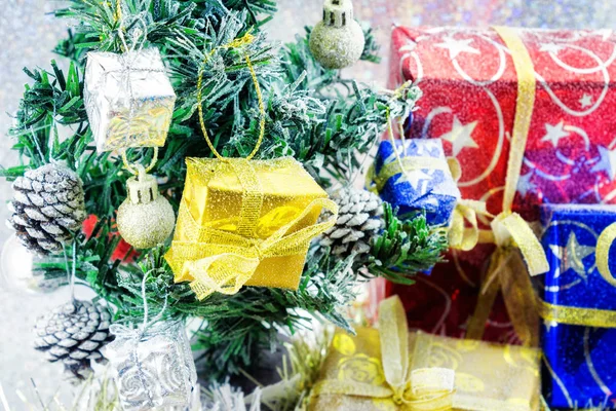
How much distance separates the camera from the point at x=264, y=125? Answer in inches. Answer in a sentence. From where the picture was taken, the point at x=264, y=125 is about 14.9 in away.
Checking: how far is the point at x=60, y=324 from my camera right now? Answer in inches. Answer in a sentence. The range from the camera to the point at x=60, y=324 is 16.4 in.
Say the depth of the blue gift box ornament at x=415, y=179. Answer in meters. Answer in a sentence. The blue gift box ornament at x=415, y=179 lies at roughly 0.437 m from the camera.
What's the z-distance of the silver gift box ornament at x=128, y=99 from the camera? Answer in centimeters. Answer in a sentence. The distance between the lens and the silver gift box ornament at x=128, y=99 is 33.6 cm.
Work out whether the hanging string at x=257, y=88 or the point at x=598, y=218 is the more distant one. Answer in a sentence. Out of the hanging string at x=257, y=88 and the point at x=598, y=218, the one further from the camera is the point at x=598, y=218.
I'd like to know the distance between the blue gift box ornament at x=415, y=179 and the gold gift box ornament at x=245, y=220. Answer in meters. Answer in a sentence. The estimated distance from the gold gift box ornament at x=245, y=220 to the blue gift box ornament at x=415, y=179 is 0.105 m.
